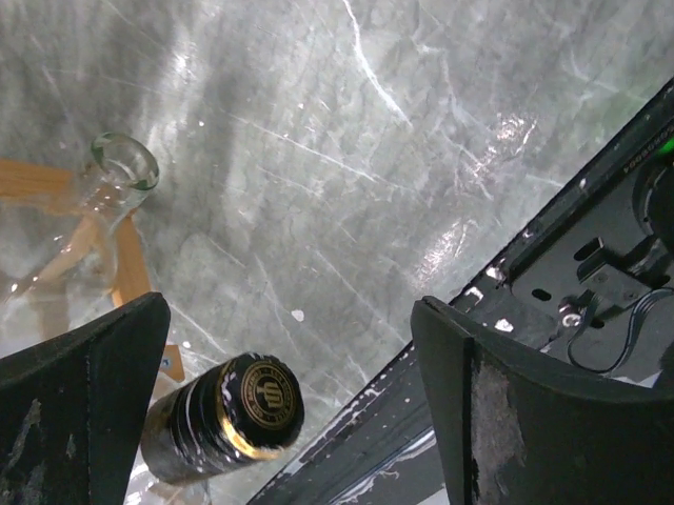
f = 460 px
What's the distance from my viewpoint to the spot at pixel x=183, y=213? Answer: Approx. 10.9 in.
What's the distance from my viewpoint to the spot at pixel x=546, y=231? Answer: Approx. 9.4 in.
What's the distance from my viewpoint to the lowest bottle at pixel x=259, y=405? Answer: Approx. 4.7 in.
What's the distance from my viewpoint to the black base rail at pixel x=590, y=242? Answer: Approx. 9.1 in.
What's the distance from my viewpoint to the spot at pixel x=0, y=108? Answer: Approx. 10.0 in.
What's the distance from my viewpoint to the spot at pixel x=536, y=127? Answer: Approx. 8.3 in.
